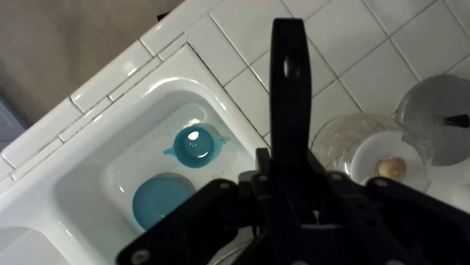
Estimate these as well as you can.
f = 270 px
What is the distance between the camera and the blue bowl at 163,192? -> 67.0 centimetres
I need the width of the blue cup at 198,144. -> 10.1 centimetres
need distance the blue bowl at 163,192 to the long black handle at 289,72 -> 60.0 centimetres
